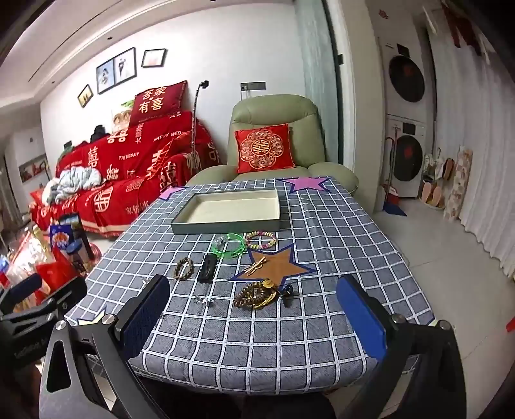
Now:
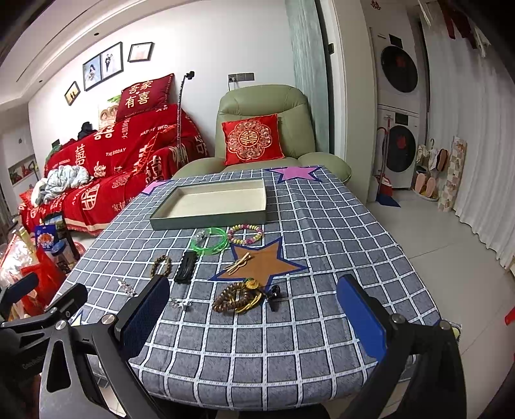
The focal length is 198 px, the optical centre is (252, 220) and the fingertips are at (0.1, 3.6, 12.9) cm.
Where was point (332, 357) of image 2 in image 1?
[336, 346]
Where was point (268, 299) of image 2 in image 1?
[282, 297]
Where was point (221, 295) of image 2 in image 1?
[241, 293]
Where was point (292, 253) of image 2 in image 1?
[303, 258]
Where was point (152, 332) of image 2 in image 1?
[177, 326]
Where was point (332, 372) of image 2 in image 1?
[336, 359]
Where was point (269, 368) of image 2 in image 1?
[282, 355]
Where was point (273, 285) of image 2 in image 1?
[286, 285]
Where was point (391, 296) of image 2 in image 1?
[389, 296]
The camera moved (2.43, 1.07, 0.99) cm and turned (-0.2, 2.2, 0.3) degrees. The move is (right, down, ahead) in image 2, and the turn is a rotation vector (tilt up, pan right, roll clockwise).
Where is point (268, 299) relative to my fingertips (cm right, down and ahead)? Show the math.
Match in image 1: (282, 297)
Lens distortion: too large to triangulate
Depth by eye ~ 27.6 cm
Right of the camera ~ 2.5 cm
Down from the camera ~ 11.7 cm
Offset = (right, down, depth) - fingertips = (2.5, 11.7, 27.6) - (0.1, 3.6, 12.9) = (2.4, 8.1, 14.7) cm
Would closing now pinch that exact spot? no
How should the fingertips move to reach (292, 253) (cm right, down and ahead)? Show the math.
Match in image 1: (303, 258)
Lens distortion: too large to triangulate
Depth by eye ~ 35.8 cm
Right of the camera ~ 7.5 cm
Down from the camera ~ 6.2 cm
Offset = (right, down, depth) - fingertips = (7.5, 6.2, 35.8) - (0.1, 3.6, 12.9) = (7.4, 2.6, 22.9) cm
Would closing now pinch that exact spot? no
